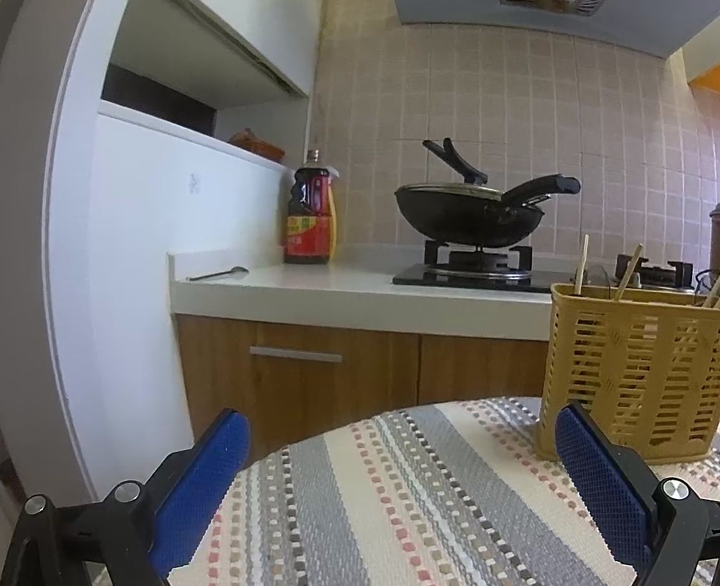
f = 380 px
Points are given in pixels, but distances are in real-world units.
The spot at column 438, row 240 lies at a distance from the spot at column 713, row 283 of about 760 millimetres.
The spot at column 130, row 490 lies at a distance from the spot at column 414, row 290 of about 463 millimetres.
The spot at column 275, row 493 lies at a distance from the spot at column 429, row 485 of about 119 millimetres.
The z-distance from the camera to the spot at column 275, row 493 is 259 millimetres.
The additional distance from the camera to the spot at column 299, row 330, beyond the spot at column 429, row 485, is 267 millimetres.
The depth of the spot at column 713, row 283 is 673 millimetres.
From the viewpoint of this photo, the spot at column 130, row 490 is 66 millimetres away.
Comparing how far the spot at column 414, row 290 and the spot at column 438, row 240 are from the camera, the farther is the spot at column 438, row 240.
